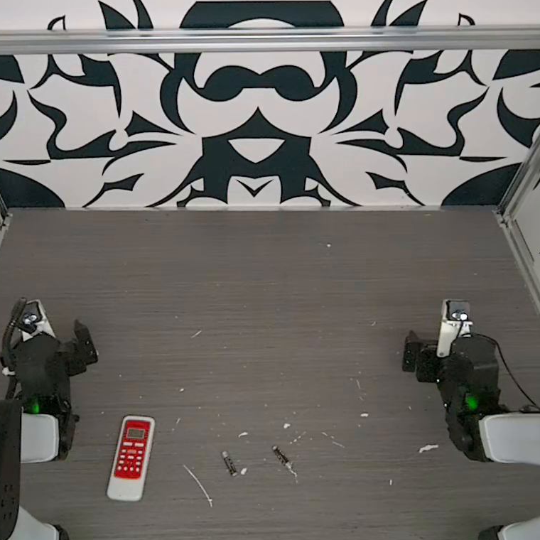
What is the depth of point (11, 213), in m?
1.246
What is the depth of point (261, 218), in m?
1.240
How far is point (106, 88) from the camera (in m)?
1.038
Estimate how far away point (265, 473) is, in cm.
86.4
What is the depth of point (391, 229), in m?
1.232
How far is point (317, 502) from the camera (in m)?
0.842
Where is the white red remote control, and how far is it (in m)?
(132, 452), 0.865 m
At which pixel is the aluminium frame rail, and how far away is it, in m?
(137, 35), 0.953 m
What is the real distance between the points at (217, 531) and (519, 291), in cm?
77.2
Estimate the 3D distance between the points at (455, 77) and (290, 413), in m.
0.702
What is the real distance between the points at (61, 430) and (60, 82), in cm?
64.9
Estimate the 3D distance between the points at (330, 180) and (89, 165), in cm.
54.0
